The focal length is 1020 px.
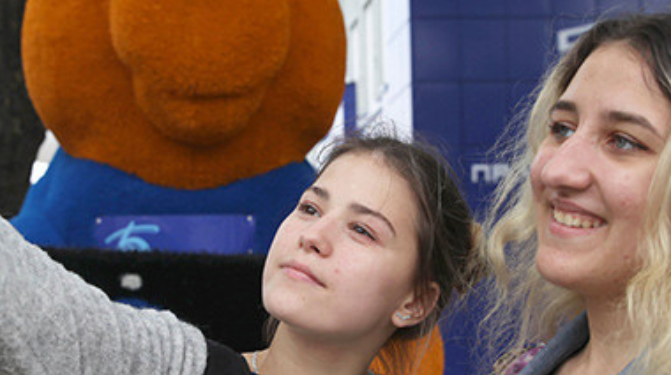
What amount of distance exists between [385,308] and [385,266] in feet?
0.28

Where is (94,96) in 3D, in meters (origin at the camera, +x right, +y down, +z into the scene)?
(-0.77, -0.29, 3.25)

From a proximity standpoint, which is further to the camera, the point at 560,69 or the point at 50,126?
the point at 50,126

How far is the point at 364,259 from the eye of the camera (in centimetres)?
184

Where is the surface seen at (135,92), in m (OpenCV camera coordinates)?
(-0.63, -0.30, 3.21)

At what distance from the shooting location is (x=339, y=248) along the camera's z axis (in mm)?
1834

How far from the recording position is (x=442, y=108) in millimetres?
10401

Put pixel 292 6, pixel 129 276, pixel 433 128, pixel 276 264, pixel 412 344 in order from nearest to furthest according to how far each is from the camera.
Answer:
pixel 276 264, pixel 412 344, pixel 129 276, pixel 292 6, pixel 433 128

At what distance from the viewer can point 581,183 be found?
1555 millimetres

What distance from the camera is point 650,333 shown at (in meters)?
1.49

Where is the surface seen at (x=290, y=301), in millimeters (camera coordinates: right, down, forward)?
(-79, 198, 1767)

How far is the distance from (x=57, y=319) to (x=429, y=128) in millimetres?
9107

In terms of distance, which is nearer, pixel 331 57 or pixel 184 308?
pixel 184 308

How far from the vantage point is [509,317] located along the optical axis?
2.20m

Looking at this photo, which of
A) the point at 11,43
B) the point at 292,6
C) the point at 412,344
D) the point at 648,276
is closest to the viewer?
the point at 648,276

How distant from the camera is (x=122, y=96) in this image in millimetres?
3255

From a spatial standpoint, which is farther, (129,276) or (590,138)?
(129,276)

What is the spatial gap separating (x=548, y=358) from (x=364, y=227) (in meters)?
0.40

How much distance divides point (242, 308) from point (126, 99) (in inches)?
34.5

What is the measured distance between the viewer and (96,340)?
1.47 m

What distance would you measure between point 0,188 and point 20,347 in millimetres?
3251

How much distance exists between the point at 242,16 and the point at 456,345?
20.4ft

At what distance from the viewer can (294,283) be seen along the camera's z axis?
1788 millimetres
